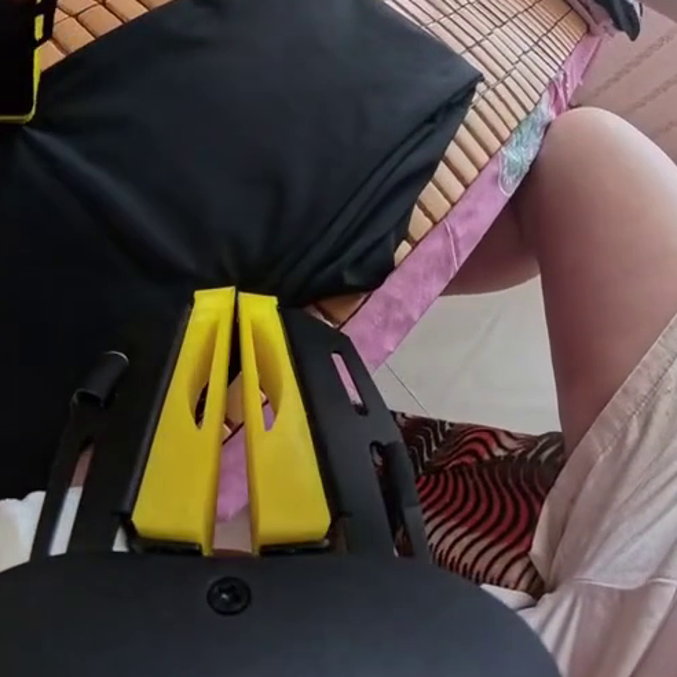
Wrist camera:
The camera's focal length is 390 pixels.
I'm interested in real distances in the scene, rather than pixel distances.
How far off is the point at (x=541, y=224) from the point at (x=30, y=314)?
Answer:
Looks like 0.387 meters.
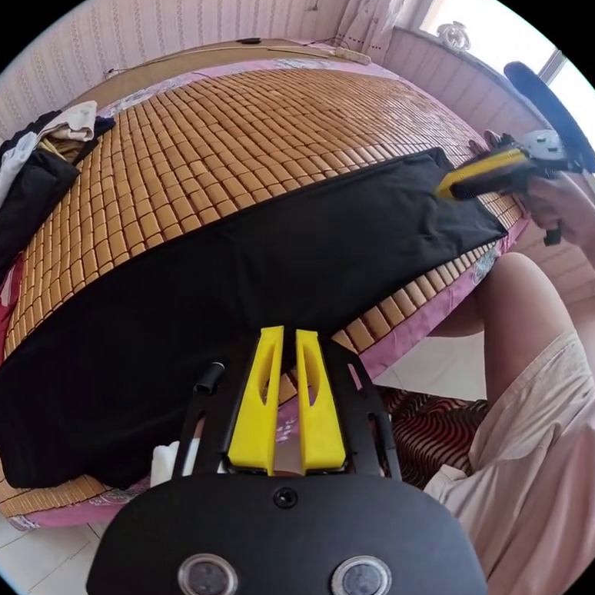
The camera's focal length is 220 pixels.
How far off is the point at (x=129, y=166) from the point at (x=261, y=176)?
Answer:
Looks like 0.227 meters.
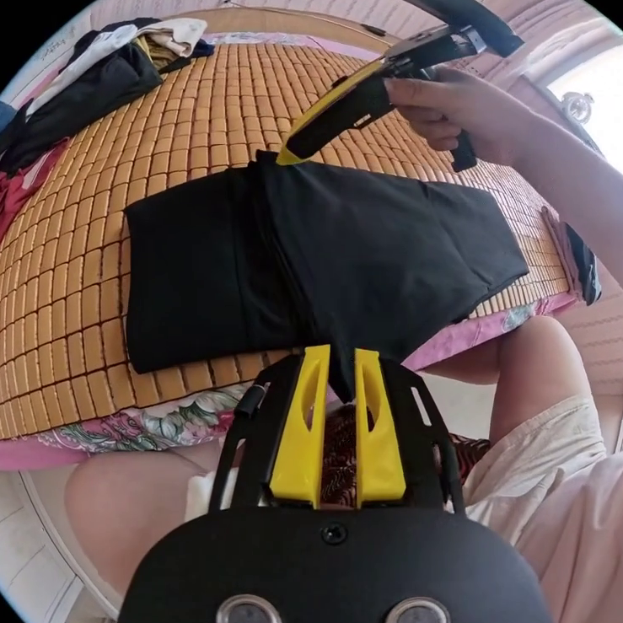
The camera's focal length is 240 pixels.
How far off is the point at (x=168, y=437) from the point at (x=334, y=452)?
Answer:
Looks like 0.387 meters.
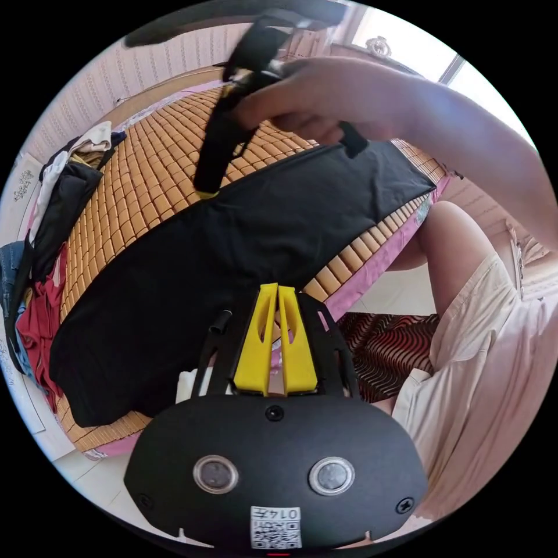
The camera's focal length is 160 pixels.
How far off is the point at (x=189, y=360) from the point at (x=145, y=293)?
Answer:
Looks like 0.092 meters.
